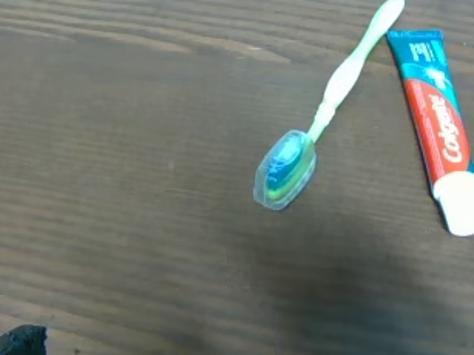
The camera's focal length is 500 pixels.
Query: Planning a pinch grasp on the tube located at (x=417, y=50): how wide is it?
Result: Around 2.2 cm
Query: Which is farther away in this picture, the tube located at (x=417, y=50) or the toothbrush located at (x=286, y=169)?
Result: The tube
